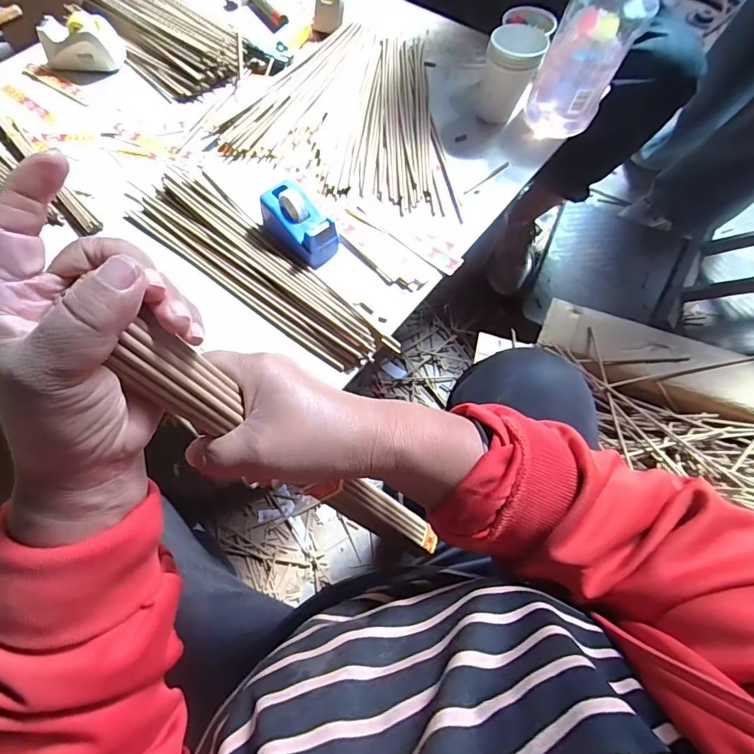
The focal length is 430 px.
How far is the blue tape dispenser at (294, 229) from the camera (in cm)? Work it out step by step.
Endpoints: (266, 190), (330, 259)
True size: about 11.3 cm
Size in the image = sqrt((330 - 266)^2 + (259 - 190)^2) = 94 px
Distance = focal length * true size / size in the image = 430 * 11.3 / 94 = 51.7 cm
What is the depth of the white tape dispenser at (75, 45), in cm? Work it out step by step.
Endpoints: (38, 40), (123, 40)
True size: about 13.5 cm
Size in the image = 123 - 38 = 85 px
Distance = focal length * true size / size in the image = 430 * 13.5 / 85 = 68.3 cm
